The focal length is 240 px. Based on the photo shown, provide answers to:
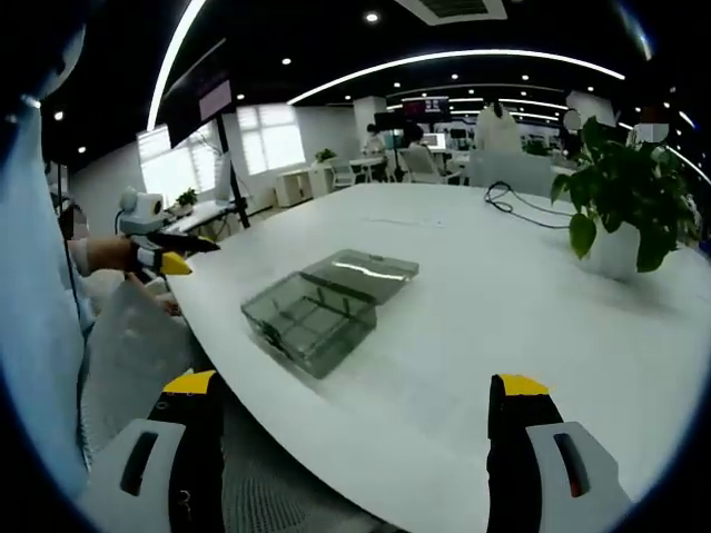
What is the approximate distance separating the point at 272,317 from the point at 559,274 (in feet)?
1.70

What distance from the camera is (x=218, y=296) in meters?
0.44

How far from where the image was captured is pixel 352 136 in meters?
5.92

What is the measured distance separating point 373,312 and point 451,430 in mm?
166

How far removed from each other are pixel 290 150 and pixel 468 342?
5.71 metres

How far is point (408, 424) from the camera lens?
0.582ft

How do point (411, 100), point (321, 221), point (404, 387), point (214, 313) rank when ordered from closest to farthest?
point (404, 387) → point (214, 313) → point (321, 221) → point (411, 100)

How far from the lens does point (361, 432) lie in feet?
0.58

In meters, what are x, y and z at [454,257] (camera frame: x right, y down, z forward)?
(0.195, -0.018, 0.436)

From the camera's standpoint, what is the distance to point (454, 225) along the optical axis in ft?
1.91

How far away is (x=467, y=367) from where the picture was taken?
0.22m

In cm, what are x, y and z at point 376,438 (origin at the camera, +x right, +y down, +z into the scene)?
(1.9, 15.4, 17.0)

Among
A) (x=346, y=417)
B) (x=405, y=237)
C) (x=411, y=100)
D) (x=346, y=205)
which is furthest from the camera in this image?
(x=411, y=100)

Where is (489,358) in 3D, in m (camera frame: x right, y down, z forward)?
(0.151, 0.103, 0.221)

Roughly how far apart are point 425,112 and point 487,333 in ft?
9.39

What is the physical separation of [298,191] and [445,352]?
496.7cm

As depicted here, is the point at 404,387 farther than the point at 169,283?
No

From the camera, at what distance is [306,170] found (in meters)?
4.20

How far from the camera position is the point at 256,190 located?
4.59 metres

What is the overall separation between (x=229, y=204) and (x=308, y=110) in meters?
5.45

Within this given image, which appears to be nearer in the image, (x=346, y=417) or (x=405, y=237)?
(x=346, y=417)

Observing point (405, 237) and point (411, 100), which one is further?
point (411, 100)

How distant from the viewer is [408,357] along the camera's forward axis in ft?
0.82
